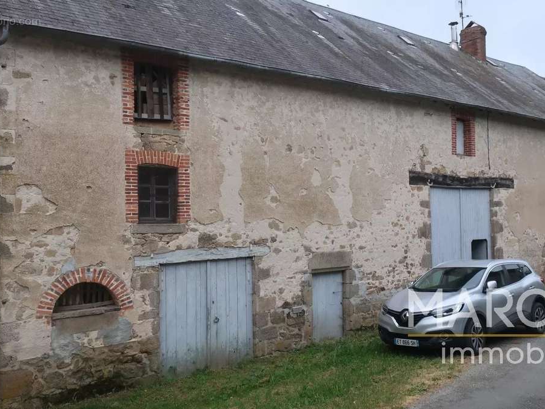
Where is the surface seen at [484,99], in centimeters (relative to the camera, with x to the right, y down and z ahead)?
(559, -277, 1444)

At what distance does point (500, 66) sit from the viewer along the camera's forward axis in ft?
68.2

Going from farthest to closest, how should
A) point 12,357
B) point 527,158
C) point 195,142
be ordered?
point 527,158 > point 195,142 > point 12,357

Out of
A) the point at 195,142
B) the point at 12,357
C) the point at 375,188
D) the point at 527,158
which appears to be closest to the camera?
the point at 12,357

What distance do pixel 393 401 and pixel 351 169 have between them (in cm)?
568

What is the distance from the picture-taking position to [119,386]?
27.9ft

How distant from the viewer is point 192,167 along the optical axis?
30.7ft

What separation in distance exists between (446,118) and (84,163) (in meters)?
8.85

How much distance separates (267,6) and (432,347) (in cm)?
945

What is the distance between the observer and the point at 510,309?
9.75 metres

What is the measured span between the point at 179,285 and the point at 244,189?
2035 millimetres

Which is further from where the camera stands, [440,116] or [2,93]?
[440,116]

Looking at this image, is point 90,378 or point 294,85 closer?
point 90,378

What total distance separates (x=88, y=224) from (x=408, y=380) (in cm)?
514

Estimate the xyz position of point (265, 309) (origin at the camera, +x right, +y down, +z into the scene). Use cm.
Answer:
(-12, 192, 1019)

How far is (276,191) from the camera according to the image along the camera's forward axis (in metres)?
10.4

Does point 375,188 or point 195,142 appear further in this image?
point 375,188

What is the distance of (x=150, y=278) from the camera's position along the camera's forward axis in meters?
8.89

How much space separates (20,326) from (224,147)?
13.8 ft

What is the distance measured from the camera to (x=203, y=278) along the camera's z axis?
9.53m

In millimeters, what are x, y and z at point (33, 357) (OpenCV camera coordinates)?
(-3269, 2099, 7809)

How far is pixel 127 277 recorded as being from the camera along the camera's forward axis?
8670 mm

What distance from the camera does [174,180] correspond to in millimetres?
9290
